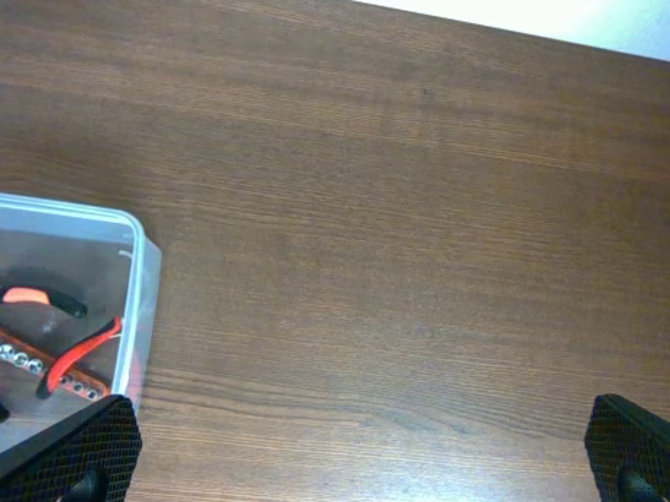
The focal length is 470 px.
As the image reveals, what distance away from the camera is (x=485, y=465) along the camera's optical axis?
437 millimetres

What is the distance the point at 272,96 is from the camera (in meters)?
0.470

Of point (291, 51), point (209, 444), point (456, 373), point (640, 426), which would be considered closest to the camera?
point (640, 426)

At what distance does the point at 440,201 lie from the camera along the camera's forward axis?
47.2 centimetres

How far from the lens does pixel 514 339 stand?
1.503ft

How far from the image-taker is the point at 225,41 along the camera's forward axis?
473 millimetres

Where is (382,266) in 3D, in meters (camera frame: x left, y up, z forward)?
(-0.047, -0.015, 0.455)

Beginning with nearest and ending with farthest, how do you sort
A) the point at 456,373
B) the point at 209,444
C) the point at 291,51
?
the point at 209,444, the point at 456,373, the point at 291,51

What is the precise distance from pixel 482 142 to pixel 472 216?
3.20 inches

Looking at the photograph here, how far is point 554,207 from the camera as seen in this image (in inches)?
19.05

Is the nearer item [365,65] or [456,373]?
[456,373]

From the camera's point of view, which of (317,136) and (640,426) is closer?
(640,426)

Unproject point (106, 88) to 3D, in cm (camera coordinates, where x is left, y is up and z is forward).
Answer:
(21.7, 15.4, 45.3)

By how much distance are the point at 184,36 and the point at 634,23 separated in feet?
1.524

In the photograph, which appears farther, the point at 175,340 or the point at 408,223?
the point at 408,223

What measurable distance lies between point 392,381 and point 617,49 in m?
0.451

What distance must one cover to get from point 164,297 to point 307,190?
0.540 ft

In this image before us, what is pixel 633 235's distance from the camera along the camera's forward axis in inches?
19.26

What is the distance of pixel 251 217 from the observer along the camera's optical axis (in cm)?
44.9

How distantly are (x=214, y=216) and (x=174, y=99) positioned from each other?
0.123 m

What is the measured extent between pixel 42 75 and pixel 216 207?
20.5 centimetres

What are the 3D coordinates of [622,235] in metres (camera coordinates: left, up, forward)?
(-0.309, 0.017, 0.488)

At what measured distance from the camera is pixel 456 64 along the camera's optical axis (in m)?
0.497
